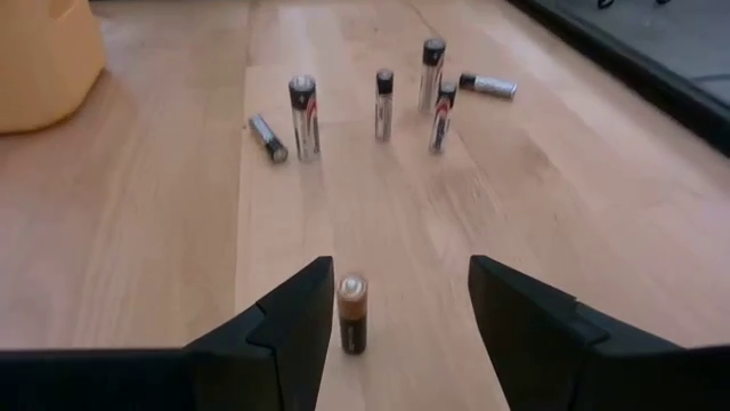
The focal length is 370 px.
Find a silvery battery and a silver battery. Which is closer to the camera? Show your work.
Silvery battery: pixel (383, 78), depth ~ 21.1 cm
Silver battery: pixel (497, 87), depth ~ 27.7 cm
Comparison: 21.1 < 27.7
Closer: silvery battery
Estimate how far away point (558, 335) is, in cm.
6.5
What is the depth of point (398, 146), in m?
0.236
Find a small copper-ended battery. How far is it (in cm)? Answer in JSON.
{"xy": [354, 284], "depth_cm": 11.5}
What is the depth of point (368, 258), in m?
0.174
